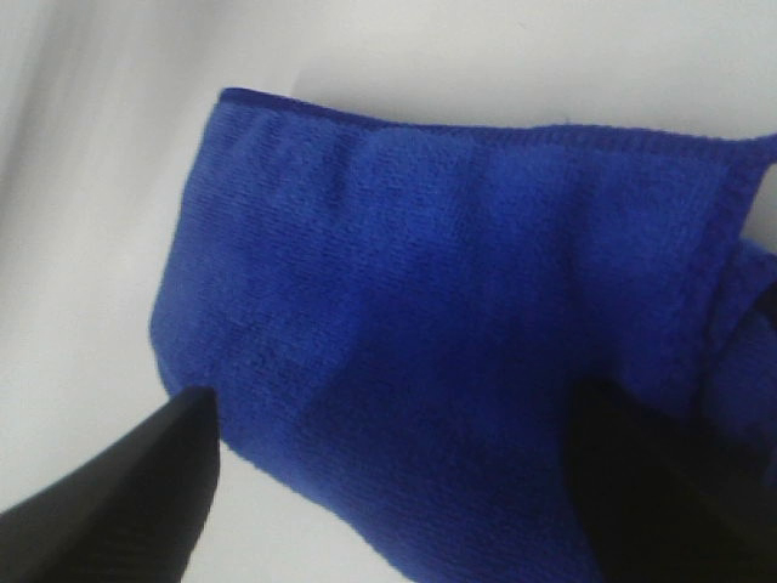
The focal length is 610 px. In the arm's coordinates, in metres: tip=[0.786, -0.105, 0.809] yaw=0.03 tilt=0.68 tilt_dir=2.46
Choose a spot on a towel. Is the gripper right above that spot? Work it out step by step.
Towel: pixel (461, 316)
Spot straight below the gripper: (422, 417)
Error right in the picture ~ 0.009 m
Error up in the picture ~ 0.022 m
Picture right, in the arm's axes = (cos(yaw), sin(yaw)) = (cos(0.03), sin(0.03)) = (1.000, 0.030)
Picture up, in the arm's axes = (-sin(yaw), cos(yaw)) = (-0.030, 1.000)
Move = error right * picture right + error up * picture up = 0.009 * (1.000, 0.030) + 0.022 * (-0.030, 1.000) = (0.008, 0.022) m
New position = tip + move = (0.786, -0.105) + (0.008, 0.022) = (0.794, -0.083) m
Length of the move = sqrt(0.008**2 + 0.022**2) = 0.023 m
Lined up (within 0.02 m)? 0.023 >= 0.02, so no
